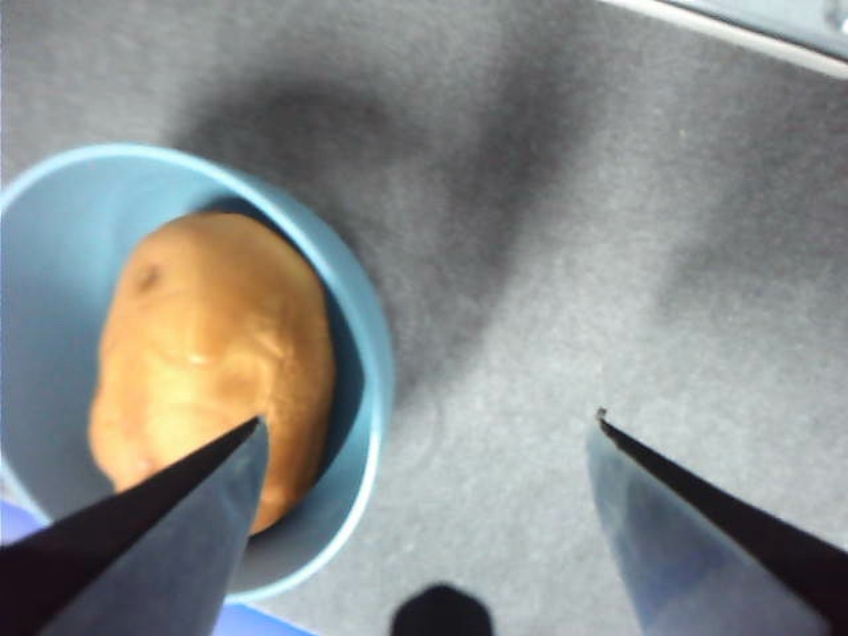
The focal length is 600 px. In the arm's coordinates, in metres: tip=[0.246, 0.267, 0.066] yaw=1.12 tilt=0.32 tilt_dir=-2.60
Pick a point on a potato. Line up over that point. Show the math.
Potato: at (216, 338)
Spot straight below the gripper: (480, 365)
Gap right in the picture: about -0.054 m
Gap up in the picture: about 0.017 m
Picture right, in the arm's axes = (cos(yaw), sin(yaw)) = (cos(1.12), sin(1.12)) = (0.436, 0.900)
Picture up, in the arm's axes = (-sin(yaw), cos(yaw)) = (-0.900, 0.436)
Move = gap right * picture right + gap up * picture up = -0.054 * (0.436, 0.900) + 0.017 * (-0.900, 0.436) = (-0.039, -0.041) m
Goal = tip + move = (0.246, 0.267) + (-0.039, -0.041) = (0.207, 0.226) m
Length of the move = sqrt((-0.039)^2 + (-0.041)^2) = 0.057 m
Already lined up (within 0.02 m)? 0.057 >= 0.02, so no
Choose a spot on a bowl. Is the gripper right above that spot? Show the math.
Bowl: at (81, 208)
Spot straight below the gripper: (480, 365)
Gap right in the picture: about -0.100 m
Gap up in the picture: about 0.047 m
Picture right, in the arm's axes = (cos(yaw), sin(yaw)) = (cos(1.12), sin(1.12)) = (0.436, 0.900)
Picture up, in the arm's axes = (-sin(yaw), cos(yaw)) = (-0.900, 0.436)
Move = gap right * picture right + gap up * picture up = -0.100 * (0.436, 0.900) + 0.047 * (-0.900, 0.436) = (-0.086, -0.070) m
Goal = tip + move = (0.246, 0.267) + (-0.086, -0.070) = (0.160, 0.197) m
Length of the move = sqrt((-0.086)^2 + (-0.070)^2) = 0.111 m
Lined up (within 0.02 m)? 0.111 >= 0.02, so no
